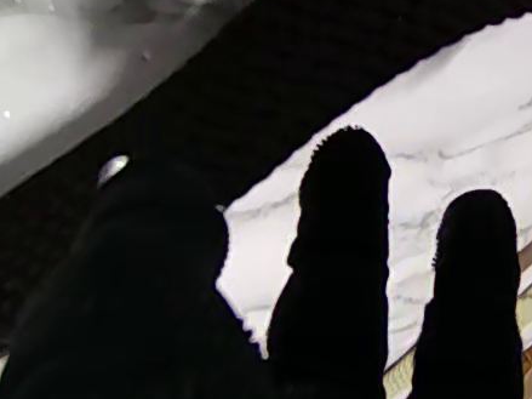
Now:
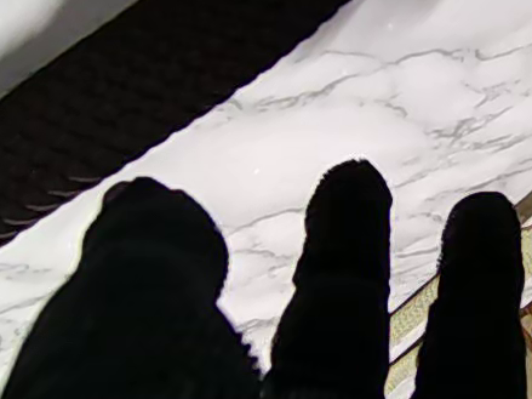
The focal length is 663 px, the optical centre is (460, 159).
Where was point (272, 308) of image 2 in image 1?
hidden
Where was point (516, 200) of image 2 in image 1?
hidden
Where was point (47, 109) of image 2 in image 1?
out of view
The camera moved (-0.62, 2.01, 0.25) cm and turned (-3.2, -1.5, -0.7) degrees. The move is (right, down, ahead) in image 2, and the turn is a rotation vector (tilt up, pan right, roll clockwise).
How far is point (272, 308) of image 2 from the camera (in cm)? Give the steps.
Same point in image 1: hidden, so can't triangulate
Depth ≈ 28.7 cm
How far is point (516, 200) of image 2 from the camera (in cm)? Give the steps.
Same point in image 1: hidden, so can't triangulate
Depth ≈ 34.0 cm
